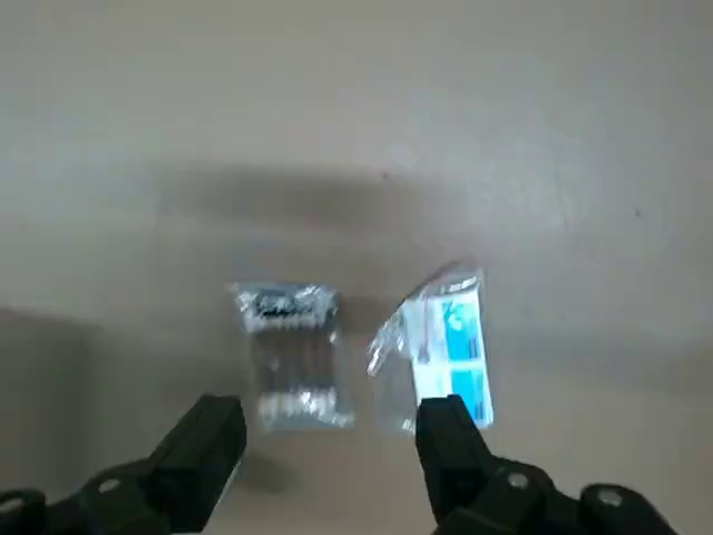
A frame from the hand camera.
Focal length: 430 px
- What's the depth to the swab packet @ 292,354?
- Approximately 322 millimetres.
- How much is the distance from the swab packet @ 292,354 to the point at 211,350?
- Approximately 63 millimetres.
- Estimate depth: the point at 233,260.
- Approximately 313 millimetres.
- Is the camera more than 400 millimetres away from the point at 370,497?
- Nope.
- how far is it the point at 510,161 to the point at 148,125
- Approximately 252 millimetres.
